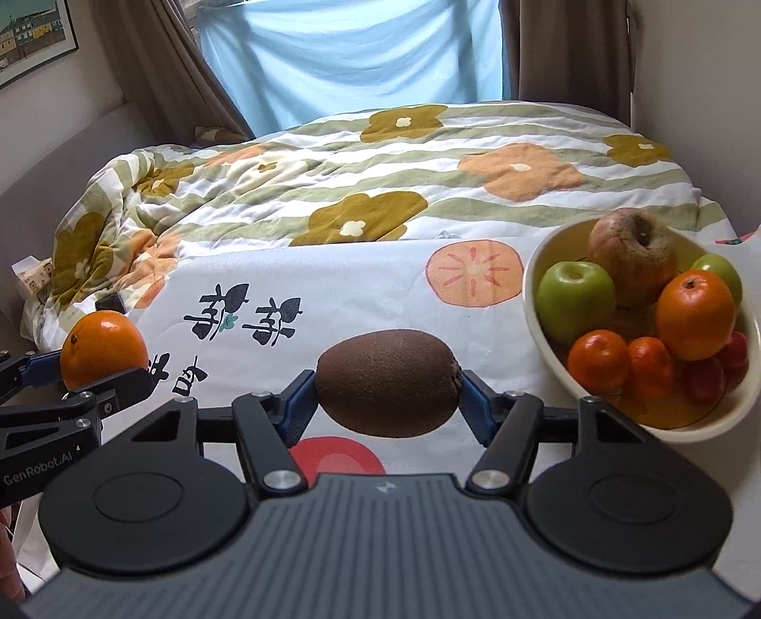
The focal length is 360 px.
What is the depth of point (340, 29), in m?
1.180
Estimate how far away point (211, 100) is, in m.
1.326
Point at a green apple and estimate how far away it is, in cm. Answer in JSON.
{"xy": [574, 302], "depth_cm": 18.6}
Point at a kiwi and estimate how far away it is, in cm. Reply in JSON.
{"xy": [392, 383], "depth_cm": 11.7}
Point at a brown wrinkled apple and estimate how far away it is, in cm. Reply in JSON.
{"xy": [630, 241], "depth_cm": 18.9}
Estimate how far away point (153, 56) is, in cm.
109.7
